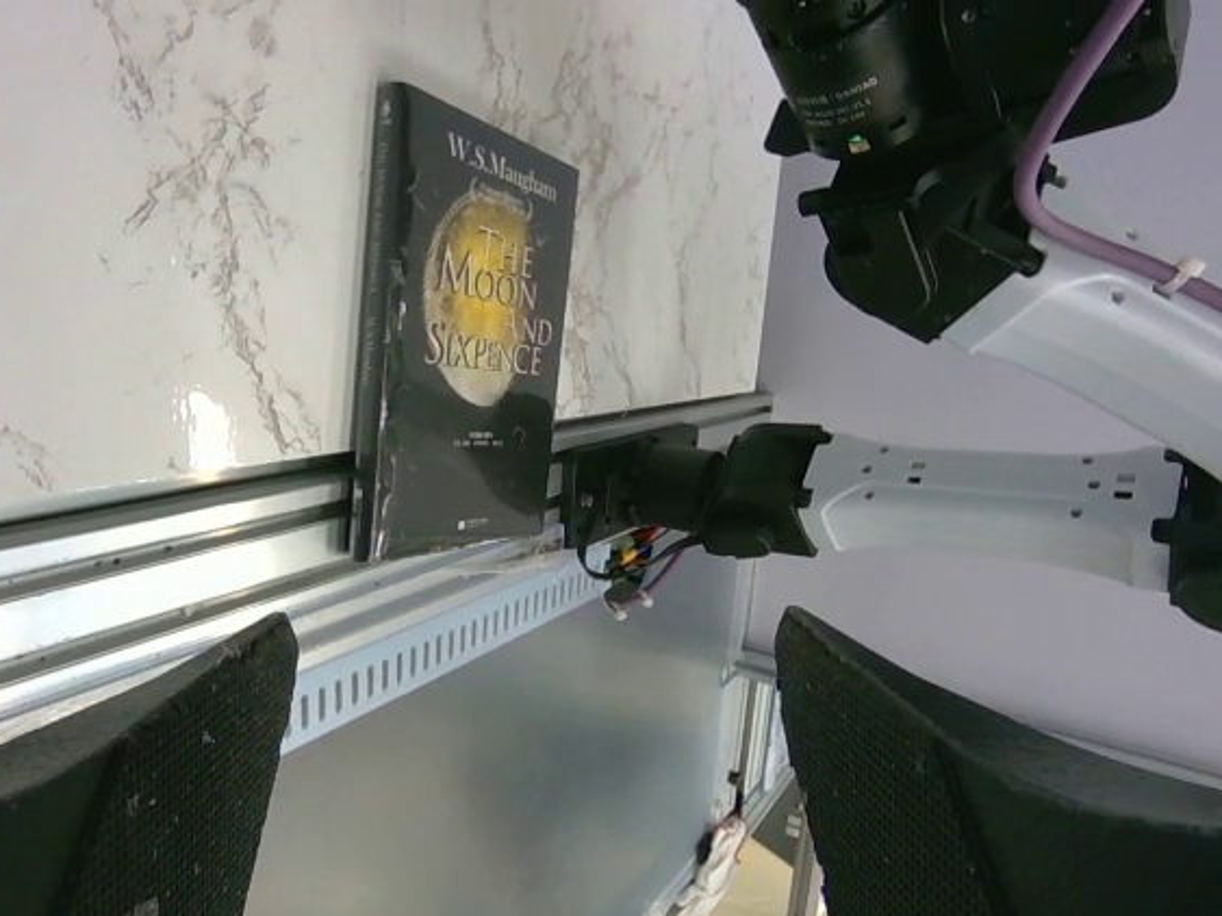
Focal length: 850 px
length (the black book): 21.2 cm
